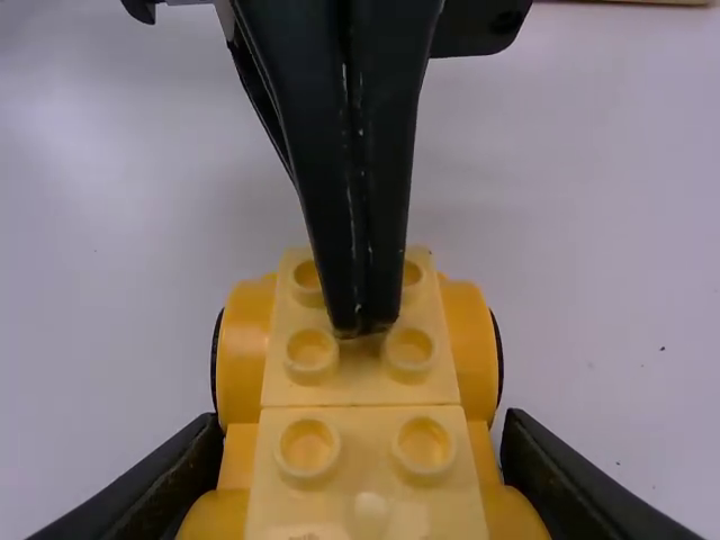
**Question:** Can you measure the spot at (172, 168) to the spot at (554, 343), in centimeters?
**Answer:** 15.9 cm.

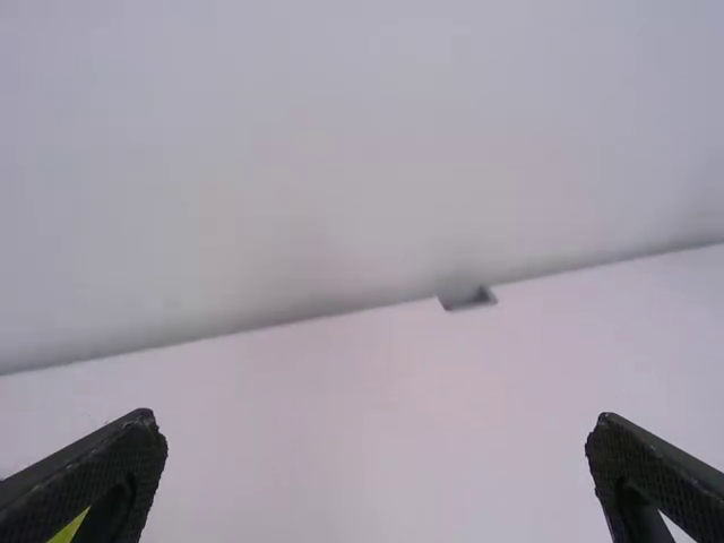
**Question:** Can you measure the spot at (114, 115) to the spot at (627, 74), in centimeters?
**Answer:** 47.6 cm.

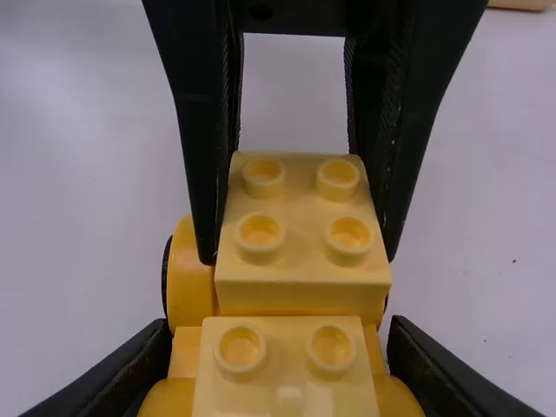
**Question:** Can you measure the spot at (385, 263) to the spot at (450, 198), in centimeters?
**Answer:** 10.5 cm.

